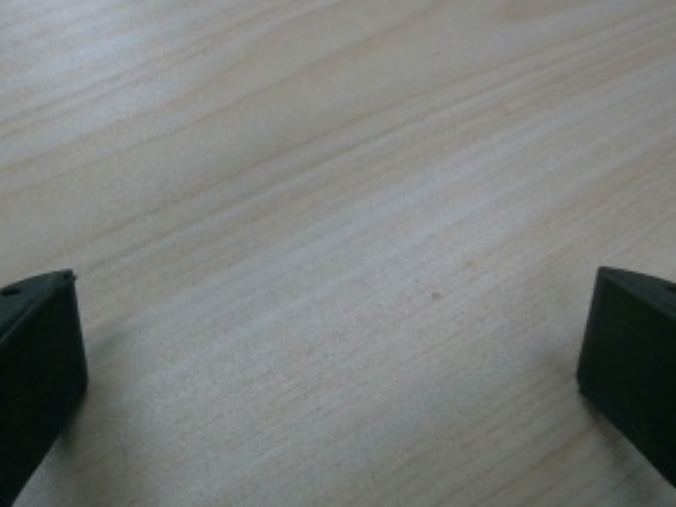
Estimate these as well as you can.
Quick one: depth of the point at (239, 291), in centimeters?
12 cm

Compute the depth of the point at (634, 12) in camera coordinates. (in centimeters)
18 cm

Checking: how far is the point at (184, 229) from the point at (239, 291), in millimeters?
22 mm

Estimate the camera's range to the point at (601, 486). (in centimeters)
11 cm

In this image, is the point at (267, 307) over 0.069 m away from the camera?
yes

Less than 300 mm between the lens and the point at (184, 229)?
yes

